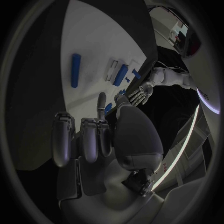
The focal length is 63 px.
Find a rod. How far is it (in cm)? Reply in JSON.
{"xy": [75, 69], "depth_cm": 8.1}
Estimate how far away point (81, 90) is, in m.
0.141
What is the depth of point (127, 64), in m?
0.189
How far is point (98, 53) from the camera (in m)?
0.100
